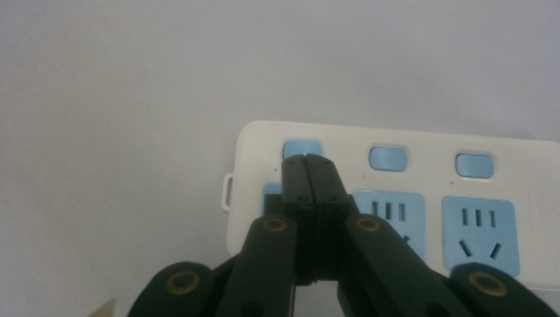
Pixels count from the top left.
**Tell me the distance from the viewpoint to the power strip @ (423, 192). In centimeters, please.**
about 13.4 cm

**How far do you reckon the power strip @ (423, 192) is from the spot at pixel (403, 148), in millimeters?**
about 22 mm

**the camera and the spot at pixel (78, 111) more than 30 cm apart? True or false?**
false

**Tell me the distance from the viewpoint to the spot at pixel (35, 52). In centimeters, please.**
about 18.4 cm

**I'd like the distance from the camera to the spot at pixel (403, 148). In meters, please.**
about 0.139 m

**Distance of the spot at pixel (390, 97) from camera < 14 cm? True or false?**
false

